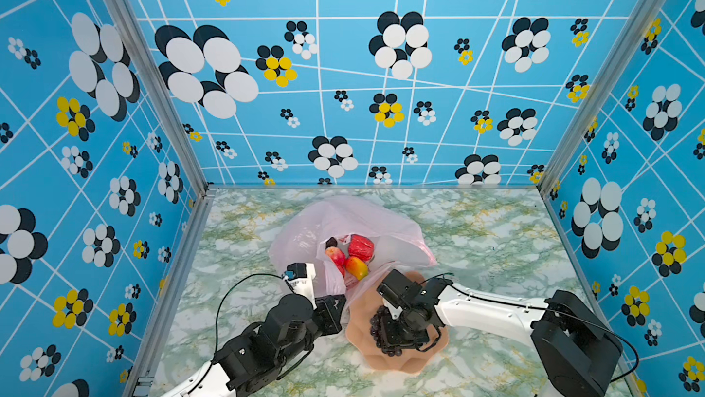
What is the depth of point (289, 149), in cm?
116.2
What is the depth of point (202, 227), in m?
1.132
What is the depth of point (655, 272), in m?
0.817
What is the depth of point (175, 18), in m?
0.855
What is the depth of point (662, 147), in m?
0.798
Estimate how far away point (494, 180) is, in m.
1.249
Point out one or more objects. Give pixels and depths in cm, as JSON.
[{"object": "pink red apple", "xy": [334, 253], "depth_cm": 99.6}]
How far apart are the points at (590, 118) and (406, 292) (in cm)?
76.9
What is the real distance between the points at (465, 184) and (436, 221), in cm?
23.4
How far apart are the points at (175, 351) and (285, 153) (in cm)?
65.2
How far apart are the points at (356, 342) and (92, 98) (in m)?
0.793
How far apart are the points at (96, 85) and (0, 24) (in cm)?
21.5
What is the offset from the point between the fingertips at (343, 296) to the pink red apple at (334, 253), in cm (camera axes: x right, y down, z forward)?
-3.0, -6.9, 23.8
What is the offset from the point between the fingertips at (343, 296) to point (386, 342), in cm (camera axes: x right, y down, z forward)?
9.1, 9.8, 0.5
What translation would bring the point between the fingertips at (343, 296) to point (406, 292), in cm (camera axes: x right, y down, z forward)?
12.7, -1.9, -4.5
